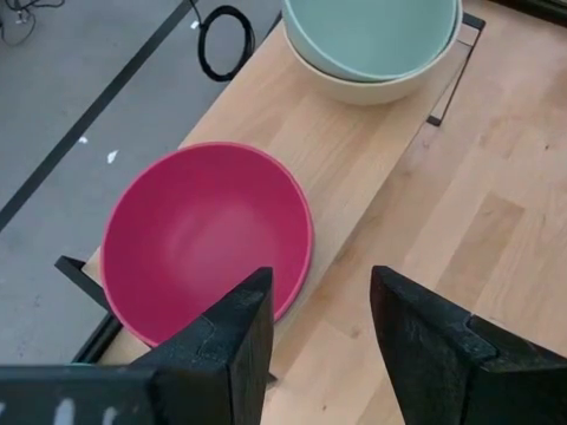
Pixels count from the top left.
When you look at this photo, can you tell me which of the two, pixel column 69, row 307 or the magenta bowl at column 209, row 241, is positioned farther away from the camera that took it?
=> pixel column 69, row 307
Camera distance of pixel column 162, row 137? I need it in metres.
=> 1.592
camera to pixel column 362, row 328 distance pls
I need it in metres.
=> 0.452
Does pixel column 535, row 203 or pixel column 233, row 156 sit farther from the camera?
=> pixel column 535, row 203
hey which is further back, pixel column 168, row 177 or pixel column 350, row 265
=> pixel column 350, row 265
